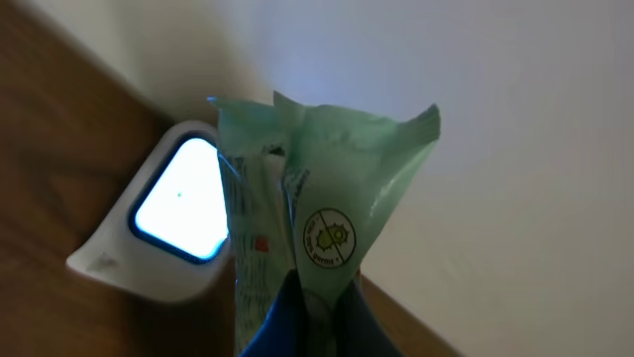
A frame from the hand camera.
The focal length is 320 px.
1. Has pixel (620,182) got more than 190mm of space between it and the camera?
Yes.
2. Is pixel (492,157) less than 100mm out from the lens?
No.
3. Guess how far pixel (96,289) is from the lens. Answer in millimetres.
246
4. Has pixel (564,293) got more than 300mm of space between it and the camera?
Yes.
